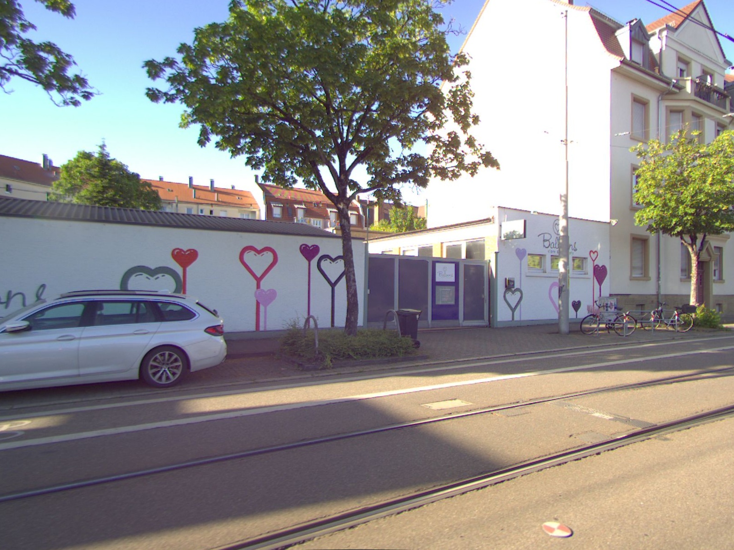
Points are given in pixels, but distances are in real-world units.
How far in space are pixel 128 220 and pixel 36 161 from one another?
64.2 m

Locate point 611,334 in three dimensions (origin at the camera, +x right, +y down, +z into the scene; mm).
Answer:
(7833, 1853, 14619)

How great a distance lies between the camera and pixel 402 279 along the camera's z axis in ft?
47.9

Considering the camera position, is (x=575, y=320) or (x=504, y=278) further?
(x=575, y=320)

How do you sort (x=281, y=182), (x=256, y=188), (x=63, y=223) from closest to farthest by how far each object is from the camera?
(x=63, y=223), (x=281, y=182), (x=256, y=188)

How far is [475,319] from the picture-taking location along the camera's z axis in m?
16.2

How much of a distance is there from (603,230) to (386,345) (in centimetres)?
1449

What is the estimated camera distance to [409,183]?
1147cm

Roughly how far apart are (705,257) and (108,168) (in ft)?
156

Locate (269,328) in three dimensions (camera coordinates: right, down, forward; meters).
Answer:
(-2.60, 1.38, 11.96)

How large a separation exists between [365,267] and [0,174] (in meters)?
57.6

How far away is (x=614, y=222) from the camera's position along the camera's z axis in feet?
67.4

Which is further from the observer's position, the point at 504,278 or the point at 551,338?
the point at 504,278

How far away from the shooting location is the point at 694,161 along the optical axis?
55.7ft

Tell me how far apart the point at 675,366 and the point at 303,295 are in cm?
862

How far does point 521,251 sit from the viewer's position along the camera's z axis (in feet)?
56.3

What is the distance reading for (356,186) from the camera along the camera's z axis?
10448 mm

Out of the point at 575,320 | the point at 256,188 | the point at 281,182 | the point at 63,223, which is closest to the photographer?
the point at 63,223

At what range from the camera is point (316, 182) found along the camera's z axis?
10.5 m

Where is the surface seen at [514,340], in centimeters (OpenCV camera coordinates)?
(420, 179, 1290)

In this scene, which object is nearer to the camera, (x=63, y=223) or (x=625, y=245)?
(x=63, y=223)

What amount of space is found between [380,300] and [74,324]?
8.94 m

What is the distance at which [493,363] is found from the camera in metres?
9.21
